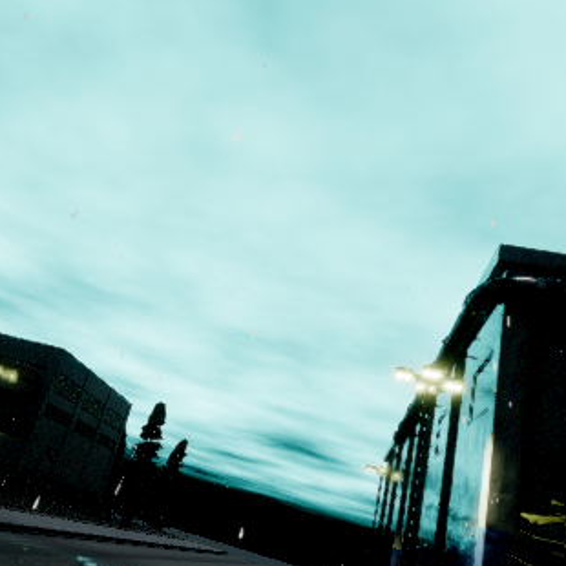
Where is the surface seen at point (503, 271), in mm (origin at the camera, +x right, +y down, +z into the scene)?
(8902, -420, 24998)

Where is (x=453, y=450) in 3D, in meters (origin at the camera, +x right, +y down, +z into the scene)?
(8.69, 8.76, 31.48)

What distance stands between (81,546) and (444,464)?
20.0 metres

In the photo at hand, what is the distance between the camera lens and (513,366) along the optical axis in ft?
75.6

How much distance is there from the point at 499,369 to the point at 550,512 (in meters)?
5.05

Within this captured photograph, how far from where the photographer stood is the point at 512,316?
23874mm

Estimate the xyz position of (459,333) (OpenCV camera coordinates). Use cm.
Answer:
(796, 239, 2784)

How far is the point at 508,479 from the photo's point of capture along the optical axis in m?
21.3

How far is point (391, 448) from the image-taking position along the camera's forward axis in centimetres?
6323

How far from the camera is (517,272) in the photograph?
80.9ft

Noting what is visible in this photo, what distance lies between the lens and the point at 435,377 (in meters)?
22.1

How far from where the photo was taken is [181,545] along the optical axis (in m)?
64.4

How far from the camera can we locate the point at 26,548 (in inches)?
930

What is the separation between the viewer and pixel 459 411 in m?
32.3
